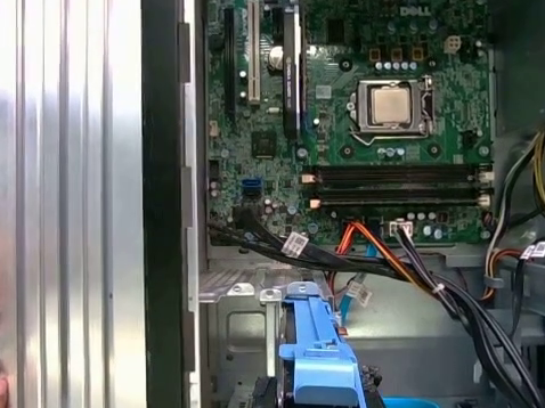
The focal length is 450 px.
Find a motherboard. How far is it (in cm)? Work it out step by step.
Location: (349, 92)
Edge pixels: (208, 103), (489, 106)
Size in the image = sqrt((489 - 208)^2 + (106 - 103)^2) = 281 px
Actual size ≈ 24.3 cm
Distance = focal length * actual size / size in the image = 450 * 24.3 / 281 = 38.9 cm
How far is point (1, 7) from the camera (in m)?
0.406
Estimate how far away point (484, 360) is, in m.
0.292
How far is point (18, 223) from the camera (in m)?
0.406
